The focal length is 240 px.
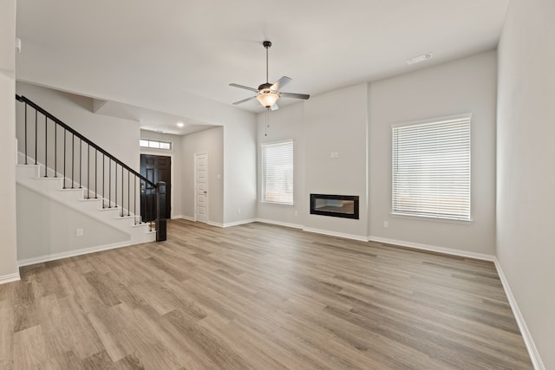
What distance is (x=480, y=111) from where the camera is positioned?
12.9 ft

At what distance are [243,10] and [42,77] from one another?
3.41 meters

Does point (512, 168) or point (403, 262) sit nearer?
point (512, 168)

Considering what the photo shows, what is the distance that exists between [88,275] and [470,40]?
6.40 metres

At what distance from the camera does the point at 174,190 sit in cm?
822

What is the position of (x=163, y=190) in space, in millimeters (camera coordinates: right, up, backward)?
(-2453, -112, -5223)

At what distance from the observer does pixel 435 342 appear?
196cm

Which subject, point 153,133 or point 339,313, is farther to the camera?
point 153,133

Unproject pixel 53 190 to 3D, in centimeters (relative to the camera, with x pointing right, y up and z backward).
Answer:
(-365, -8, -395)

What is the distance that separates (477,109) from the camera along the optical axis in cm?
397

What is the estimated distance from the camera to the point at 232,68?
4.47 meters

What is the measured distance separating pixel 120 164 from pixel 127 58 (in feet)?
6.40

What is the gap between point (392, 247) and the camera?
15.3 feet

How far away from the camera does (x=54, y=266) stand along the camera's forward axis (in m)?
3.69

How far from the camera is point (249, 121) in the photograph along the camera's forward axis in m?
7.32

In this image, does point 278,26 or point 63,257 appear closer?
point 278,26

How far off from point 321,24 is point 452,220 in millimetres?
3805

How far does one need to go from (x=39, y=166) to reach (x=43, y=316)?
2.61m

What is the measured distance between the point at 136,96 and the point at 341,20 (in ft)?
13.2

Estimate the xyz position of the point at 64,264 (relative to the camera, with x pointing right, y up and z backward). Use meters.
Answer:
(-3.30, -1.24, -3.77)

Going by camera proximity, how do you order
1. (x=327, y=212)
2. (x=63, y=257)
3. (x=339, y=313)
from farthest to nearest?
(x=327, y=212) → (x=63, y=257) → (x=339, y=313)

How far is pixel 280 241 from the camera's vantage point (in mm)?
5129

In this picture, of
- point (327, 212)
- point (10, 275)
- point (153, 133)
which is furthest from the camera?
point (153, 133)
